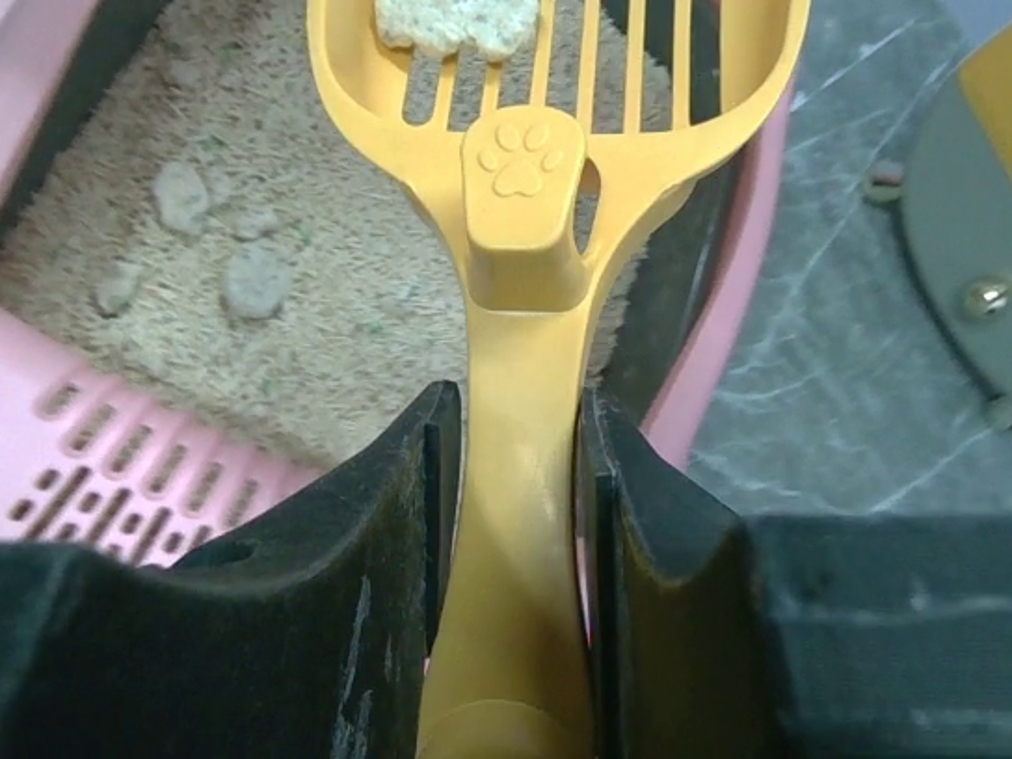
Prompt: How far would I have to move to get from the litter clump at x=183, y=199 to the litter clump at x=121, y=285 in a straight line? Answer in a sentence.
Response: The litter clump at x=121, y=285 lies at a distance from the litter clump at x=183, y=199 of about 38 mm.

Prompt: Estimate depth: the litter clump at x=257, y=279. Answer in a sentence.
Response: The estimated depth of the litter clump at x=257, y=279 from the camera is 308 mm.

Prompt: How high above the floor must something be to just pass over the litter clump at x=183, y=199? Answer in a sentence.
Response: The top of the litter clump at x=183, y=199 is 29 mm above the floor.

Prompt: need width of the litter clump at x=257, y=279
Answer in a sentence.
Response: To fit around the litter clump at x=257, y=279, the fingers should spread 27 mm.

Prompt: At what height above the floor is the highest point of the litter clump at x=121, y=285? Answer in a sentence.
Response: The top of the litter clump at x=121, y=285 is 22 mm above the floor.

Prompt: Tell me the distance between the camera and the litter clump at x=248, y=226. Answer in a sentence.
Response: The range from the camera to the litter clump at x=248, y=226 is 310 mm.

